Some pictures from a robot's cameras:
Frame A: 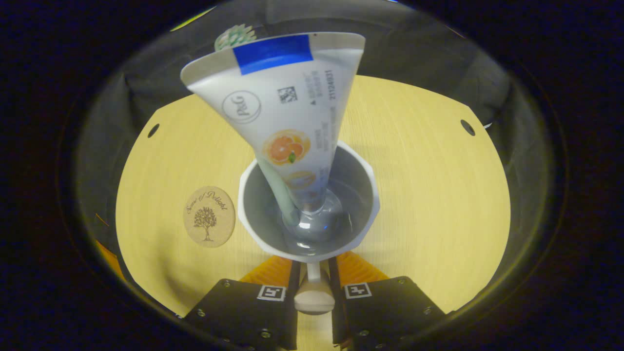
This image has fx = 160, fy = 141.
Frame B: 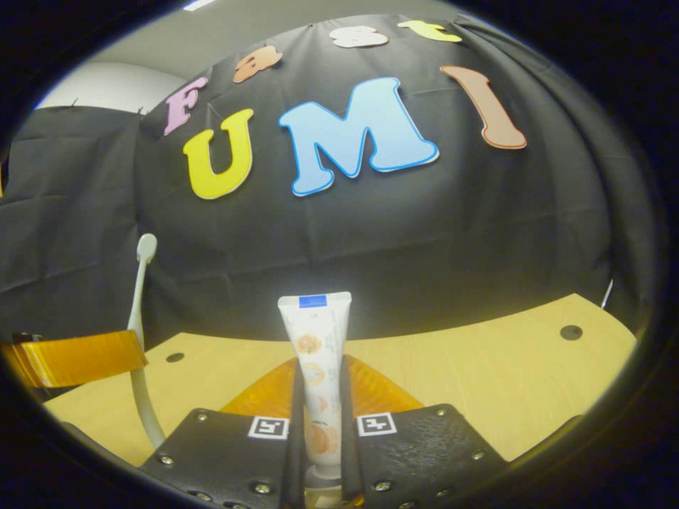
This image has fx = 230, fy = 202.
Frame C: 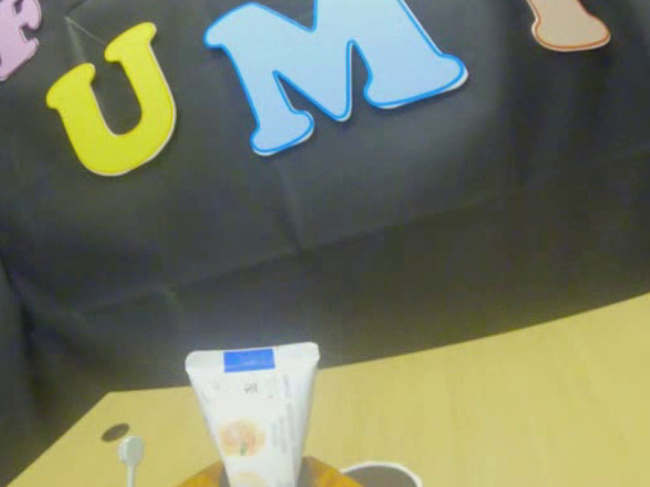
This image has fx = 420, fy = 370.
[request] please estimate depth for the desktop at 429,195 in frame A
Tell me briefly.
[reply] 6 in from the camera.
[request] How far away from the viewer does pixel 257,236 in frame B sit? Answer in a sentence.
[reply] Its depth is about 21 in.
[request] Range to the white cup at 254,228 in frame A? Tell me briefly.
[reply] Somewhere near 3 in.
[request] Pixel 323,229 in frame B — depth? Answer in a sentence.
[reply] It's 19 in away.
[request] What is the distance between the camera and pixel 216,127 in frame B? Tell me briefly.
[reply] 21 in.
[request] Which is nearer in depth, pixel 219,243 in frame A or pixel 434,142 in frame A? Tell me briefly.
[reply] Going with pixel 219,243 in frame A.
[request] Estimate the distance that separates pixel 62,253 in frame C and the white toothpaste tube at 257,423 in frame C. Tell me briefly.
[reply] Around 33 in, point to point.
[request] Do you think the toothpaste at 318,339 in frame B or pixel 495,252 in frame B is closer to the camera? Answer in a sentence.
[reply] The toothpaste at 318,339 in frame B sits closer.
